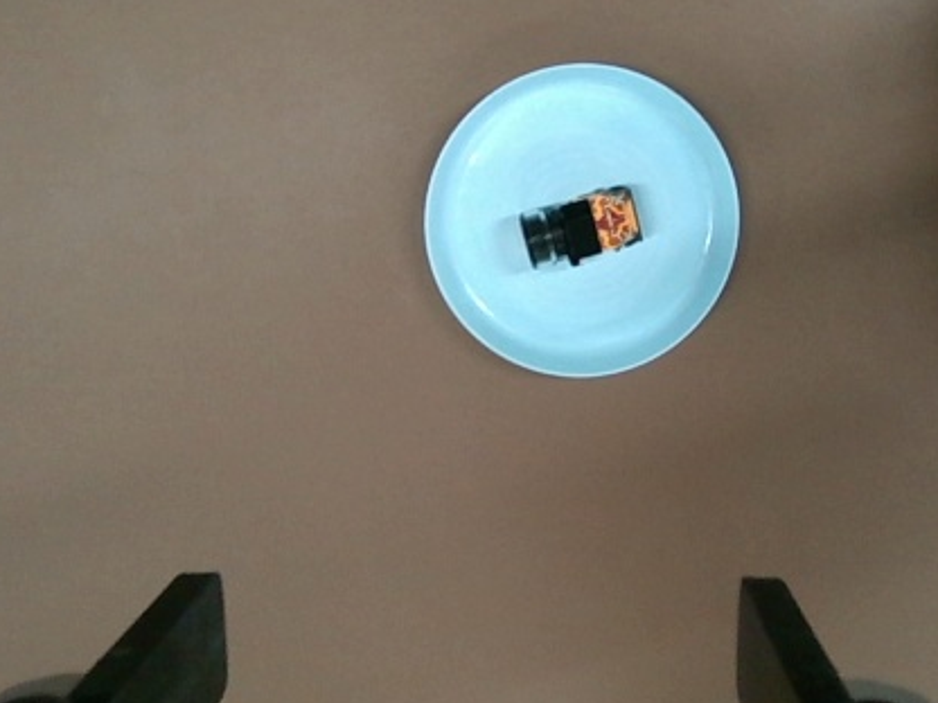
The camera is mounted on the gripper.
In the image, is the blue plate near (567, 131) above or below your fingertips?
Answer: Above
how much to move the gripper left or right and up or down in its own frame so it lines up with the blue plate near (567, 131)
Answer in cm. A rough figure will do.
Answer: Right: 3 centimetres, up: 13 centimetres
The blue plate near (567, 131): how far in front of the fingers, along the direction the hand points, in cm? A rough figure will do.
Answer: 37 centimetres
